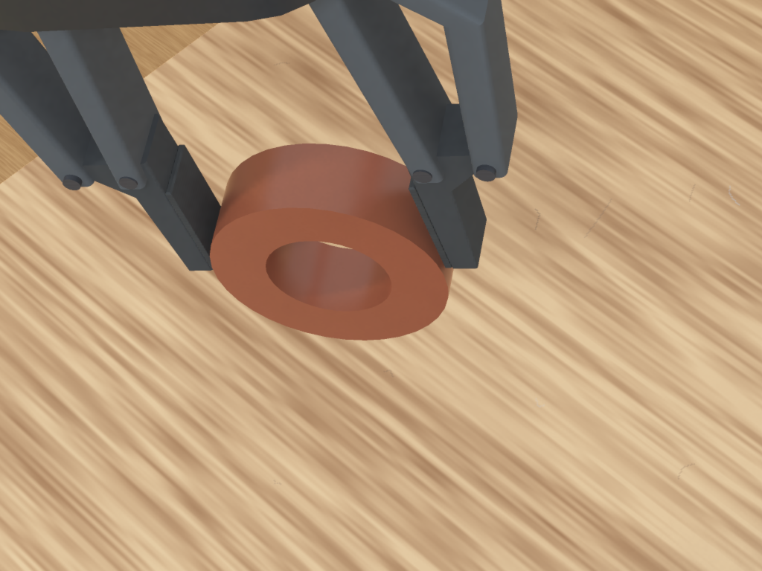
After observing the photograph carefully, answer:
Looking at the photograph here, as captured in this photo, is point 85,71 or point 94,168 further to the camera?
point 94,168

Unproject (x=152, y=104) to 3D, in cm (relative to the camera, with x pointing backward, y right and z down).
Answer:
(-53.5, -5.5, -4.4)

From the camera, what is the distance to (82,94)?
1.650 ft

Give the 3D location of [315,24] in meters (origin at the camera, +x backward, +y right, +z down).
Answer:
(-0.945, -0.028, -0.111)

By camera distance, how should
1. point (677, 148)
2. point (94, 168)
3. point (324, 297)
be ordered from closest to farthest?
point (94, 168) < point (324, 297) < point (677, 148)

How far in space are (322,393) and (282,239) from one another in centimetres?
28.8

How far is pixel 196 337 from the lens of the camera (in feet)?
2.785

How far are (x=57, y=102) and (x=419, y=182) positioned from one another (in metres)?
0.089

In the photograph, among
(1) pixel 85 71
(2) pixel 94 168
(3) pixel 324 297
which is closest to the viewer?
(1) pixel 85 71

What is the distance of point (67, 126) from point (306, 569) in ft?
0.951

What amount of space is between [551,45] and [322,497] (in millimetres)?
233

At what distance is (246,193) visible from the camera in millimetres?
541

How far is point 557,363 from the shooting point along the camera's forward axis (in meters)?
0.821

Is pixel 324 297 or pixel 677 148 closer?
pixel 324 297

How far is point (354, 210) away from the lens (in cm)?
52.8

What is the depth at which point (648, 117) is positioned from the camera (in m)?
0.890

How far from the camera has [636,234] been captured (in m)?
0.854

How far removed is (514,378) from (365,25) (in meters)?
0.365

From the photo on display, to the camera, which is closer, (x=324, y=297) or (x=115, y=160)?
(x=115, y=160)

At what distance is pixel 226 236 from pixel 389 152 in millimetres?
355

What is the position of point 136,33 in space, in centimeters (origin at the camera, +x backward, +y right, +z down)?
(-229.0, -25.2, -26.0)

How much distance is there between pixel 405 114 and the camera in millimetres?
488

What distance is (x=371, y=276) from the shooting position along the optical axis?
569 millimetres
